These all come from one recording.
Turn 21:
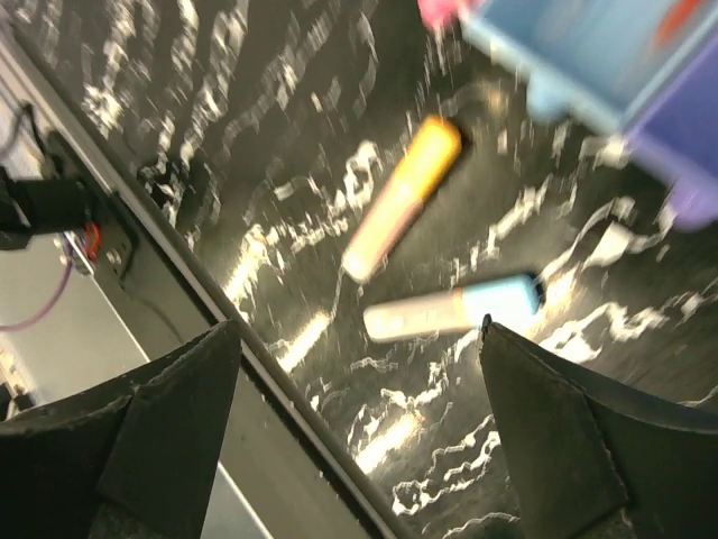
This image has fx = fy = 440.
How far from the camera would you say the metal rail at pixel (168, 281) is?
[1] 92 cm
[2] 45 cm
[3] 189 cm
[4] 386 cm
[2]
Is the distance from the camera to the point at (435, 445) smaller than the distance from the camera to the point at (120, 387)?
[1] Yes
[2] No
[2]
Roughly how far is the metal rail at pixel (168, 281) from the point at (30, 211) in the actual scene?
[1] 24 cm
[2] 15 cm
[2]
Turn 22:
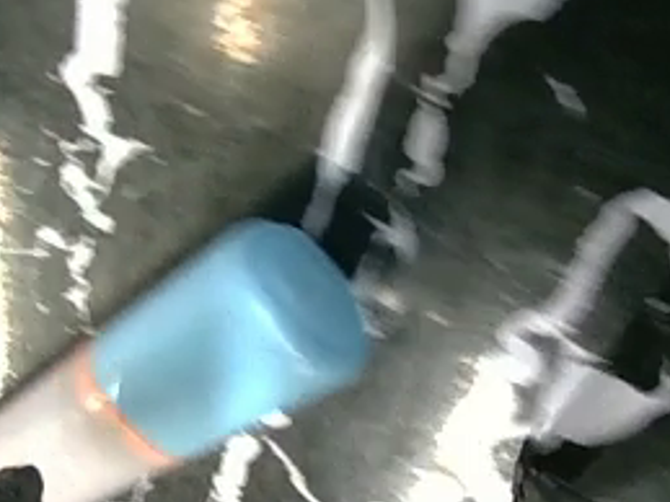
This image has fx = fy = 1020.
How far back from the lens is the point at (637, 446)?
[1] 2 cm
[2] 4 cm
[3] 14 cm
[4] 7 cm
[3]
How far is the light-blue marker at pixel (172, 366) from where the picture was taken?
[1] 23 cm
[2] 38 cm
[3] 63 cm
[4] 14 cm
[4]
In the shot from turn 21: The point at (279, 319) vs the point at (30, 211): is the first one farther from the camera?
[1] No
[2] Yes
[1]
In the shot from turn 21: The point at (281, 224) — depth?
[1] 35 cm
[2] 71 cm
[1]
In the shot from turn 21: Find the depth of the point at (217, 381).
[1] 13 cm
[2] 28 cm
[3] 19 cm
[1]
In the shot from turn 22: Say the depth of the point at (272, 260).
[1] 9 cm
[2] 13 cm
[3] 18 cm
[2]
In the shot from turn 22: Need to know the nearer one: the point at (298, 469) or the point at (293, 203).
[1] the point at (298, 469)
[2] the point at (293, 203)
[2]
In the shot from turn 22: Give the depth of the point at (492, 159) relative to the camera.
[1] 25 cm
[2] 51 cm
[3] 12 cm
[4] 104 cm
[3]
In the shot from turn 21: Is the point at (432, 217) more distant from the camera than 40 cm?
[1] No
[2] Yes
[1]
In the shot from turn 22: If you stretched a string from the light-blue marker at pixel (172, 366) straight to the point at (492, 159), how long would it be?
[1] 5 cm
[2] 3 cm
[1]
